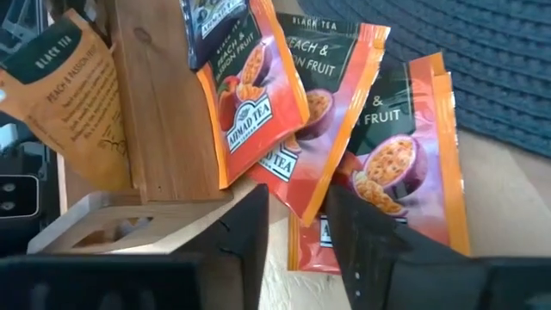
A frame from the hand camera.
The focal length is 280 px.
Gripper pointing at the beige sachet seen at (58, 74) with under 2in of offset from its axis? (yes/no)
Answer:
no
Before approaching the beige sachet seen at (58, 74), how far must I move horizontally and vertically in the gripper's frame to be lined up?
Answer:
left: 88mm / up: 48mm
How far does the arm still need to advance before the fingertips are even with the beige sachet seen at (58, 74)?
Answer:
6mm
